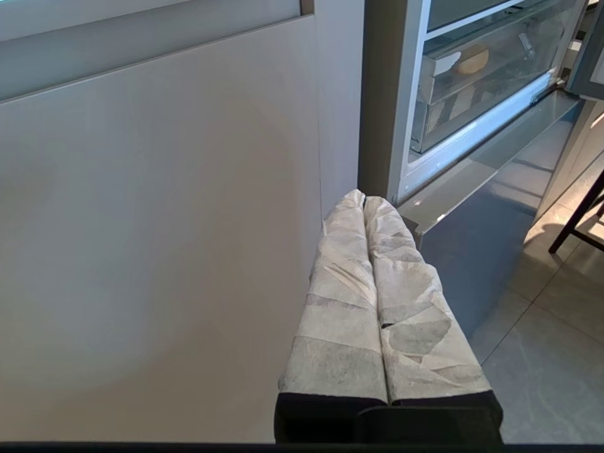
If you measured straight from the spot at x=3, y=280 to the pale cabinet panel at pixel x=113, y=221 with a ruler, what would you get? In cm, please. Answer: approximately 7.8 cm
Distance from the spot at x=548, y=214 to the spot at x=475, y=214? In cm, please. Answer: approximately 124.8 cm
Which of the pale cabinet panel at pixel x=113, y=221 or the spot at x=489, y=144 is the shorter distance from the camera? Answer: the pale cabinet panel at pixel x=113, y=221
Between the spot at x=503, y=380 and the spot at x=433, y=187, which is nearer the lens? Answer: the spot at x=433, y=187
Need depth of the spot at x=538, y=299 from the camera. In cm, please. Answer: approximately 138.0 cm
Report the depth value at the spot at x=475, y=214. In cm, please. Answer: approximately 66.6 cm
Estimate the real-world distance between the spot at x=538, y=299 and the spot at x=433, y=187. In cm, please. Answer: approximately 102.3 cm
